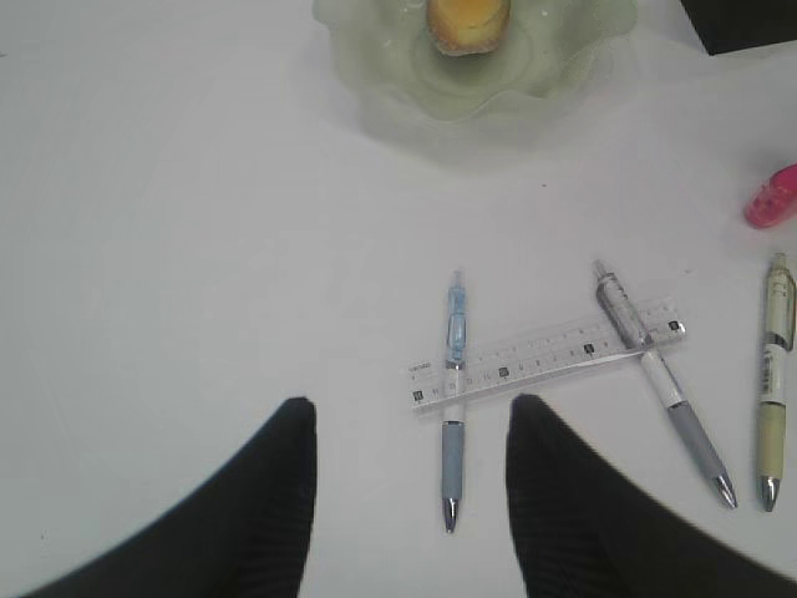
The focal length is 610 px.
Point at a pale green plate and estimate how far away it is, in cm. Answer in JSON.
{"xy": [385, 87], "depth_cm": 44.9}
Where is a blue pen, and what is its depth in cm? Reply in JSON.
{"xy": [453, 386], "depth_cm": 34.4}
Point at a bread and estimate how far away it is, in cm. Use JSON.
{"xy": [466, 24], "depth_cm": 40.8}
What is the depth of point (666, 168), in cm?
40.9
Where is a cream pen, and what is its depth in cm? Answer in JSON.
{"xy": [775, 374], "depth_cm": 33.2}
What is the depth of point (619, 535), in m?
0.073
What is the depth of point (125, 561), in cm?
6.8
